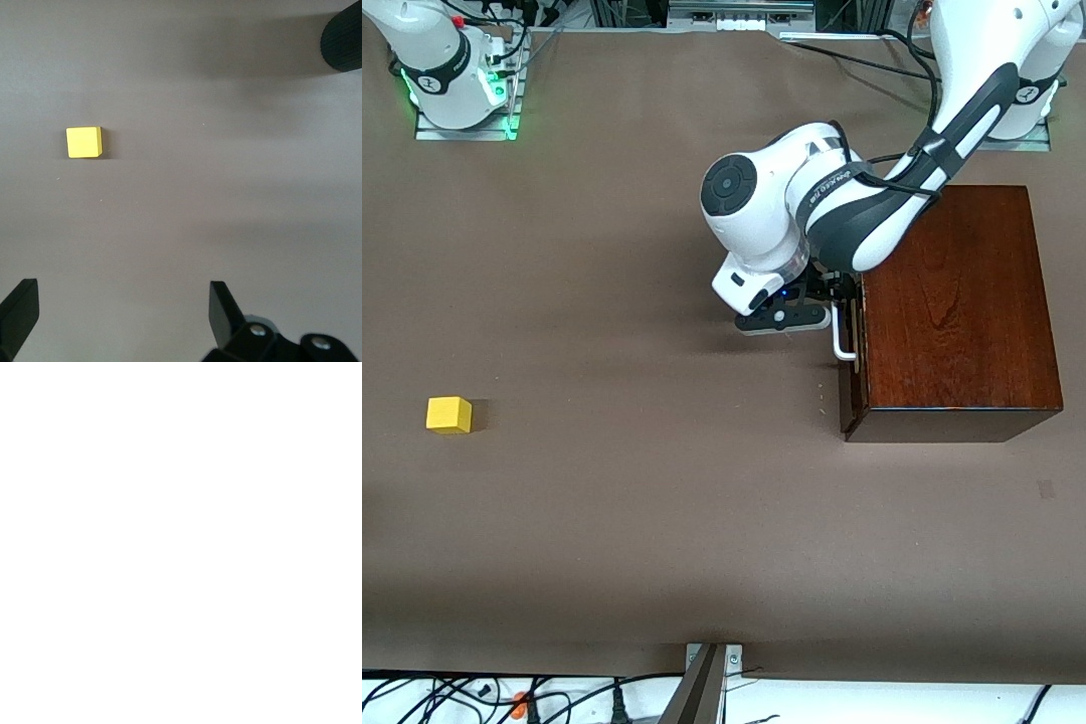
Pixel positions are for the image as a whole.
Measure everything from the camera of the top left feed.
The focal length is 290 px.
fingers to the black cylinder located at (355, 34) how far
In mm, please. Format: JSON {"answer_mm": 439}
How far does the yellow block located at (85, 142) sit from the gripper fingertips in mm? Format: JSON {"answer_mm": 349}
